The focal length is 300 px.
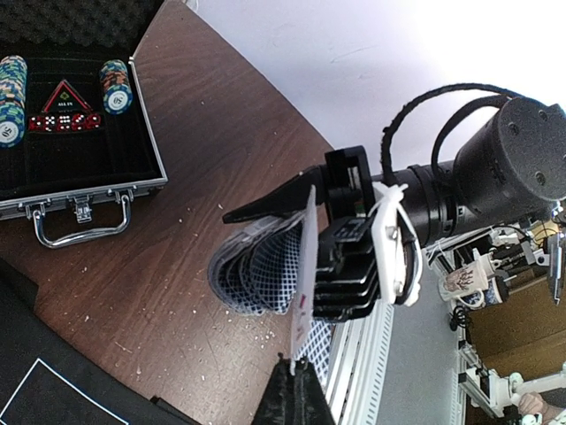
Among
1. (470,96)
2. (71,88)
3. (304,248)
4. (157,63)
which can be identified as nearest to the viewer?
(304,248)

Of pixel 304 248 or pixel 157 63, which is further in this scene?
pixel 157 63

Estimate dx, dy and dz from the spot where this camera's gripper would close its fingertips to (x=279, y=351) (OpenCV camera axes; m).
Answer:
(-0.016, 0.111, 0.259)

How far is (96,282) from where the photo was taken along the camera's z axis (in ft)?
0.788

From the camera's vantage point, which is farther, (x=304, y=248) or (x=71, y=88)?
(x=71, y=88)

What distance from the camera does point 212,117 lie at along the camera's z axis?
0.458 m

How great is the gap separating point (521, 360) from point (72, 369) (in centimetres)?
284.0

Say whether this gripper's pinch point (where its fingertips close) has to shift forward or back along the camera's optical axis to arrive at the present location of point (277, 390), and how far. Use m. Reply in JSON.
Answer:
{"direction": "back", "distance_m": 0.021}

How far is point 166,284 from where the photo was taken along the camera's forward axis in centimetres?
29.3

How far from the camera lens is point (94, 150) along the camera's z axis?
280mm

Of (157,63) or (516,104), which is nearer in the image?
(516,104)

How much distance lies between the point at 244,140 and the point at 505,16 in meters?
0.635

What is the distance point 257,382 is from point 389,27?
0.706m

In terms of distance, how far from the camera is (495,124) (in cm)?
11.4

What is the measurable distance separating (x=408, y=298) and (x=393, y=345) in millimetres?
471

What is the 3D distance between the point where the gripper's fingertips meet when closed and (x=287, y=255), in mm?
71

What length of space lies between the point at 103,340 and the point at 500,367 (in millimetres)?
2794

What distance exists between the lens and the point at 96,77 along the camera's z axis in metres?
0.307

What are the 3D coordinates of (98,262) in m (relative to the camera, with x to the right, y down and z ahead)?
(-0.190, 0.040, 0.249)

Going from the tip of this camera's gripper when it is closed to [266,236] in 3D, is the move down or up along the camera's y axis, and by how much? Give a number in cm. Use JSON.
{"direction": "up", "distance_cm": 4.5}

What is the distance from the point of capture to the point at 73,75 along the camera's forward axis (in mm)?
283

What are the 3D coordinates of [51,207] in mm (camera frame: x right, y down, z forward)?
(-230, -13, 221)

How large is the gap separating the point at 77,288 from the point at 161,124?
0.251 m

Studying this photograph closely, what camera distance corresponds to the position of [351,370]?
41.9cm

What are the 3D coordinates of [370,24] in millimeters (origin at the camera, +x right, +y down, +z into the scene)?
(177, -438, 549)

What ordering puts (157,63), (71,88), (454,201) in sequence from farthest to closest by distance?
(157,63) > (71,88) > (454,201)

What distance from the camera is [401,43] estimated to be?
0.555 meters
